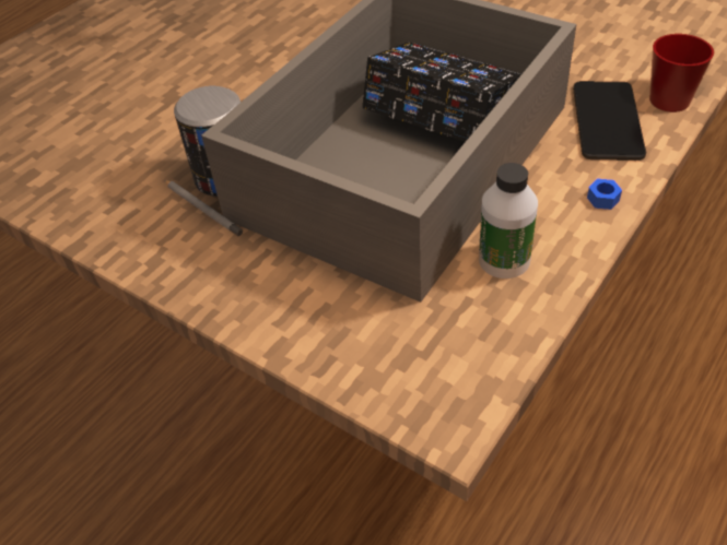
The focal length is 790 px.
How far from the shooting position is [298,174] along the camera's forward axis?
77.7 cm

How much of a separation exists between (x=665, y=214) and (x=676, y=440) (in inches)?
24.75

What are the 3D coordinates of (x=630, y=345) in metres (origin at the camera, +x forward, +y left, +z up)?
(1.621, -0.555, -0.152)

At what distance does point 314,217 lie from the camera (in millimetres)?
812

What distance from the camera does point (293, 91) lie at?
915 mm

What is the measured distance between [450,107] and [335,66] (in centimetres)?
16.0

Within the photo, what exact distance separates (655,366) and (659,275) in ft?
0.839

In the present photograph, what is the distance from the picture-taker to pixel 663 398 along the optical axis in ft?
5.021

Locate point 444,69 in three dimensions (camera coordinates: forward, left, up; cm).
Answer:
(94.3, -9.7, 24.4)

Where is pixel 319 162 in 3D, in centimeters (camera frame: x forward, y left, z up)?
(96.7, 5.3, 13.5)

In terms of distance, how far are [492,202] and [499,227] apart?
0.026 m

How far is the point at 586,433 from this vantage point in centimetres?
149.0

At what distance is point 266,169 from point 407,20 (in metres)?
0.371

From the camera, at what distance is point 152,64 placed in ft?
3.754

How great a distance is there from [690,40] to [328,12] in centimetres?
53.3

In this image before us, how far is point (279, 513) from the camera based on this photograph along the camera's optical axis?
1.424 m

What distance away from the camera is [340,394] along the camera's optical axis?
738 mm

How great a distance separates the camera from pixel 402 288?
810 mm
